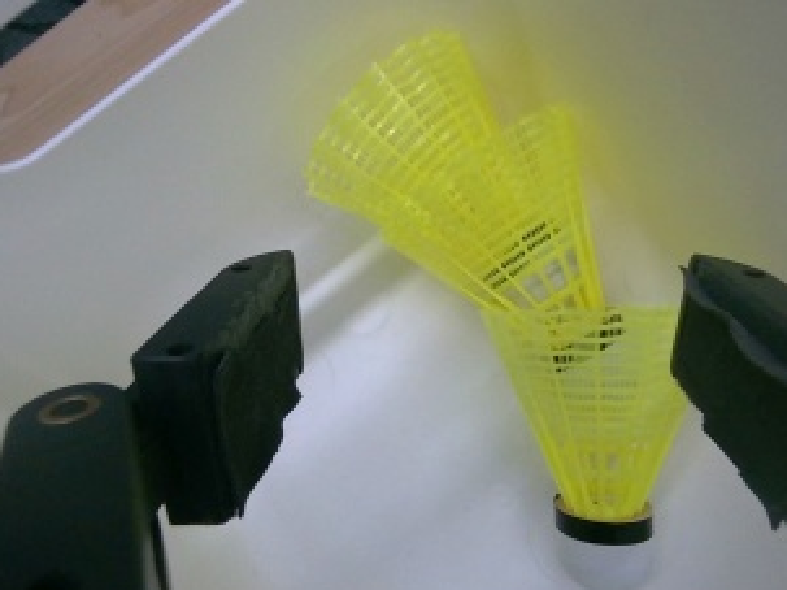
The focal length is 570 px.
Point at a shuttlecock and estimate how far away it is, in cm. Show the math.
Pixel: (463, 185)
Edge pixels: (350, 93), (592, 255)
Size in pixels = √((592 - 350)² + (255 - 93)²) = 291 px
Real size ≈ 7.9 cm
Depth = focal length × real size / size in pixels = 570 × 7.9 / 291 = 15.5 cm
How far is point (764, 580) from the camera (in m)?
0.167
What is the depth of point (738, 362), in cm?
9.2
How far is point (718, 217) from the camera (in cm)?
19.1
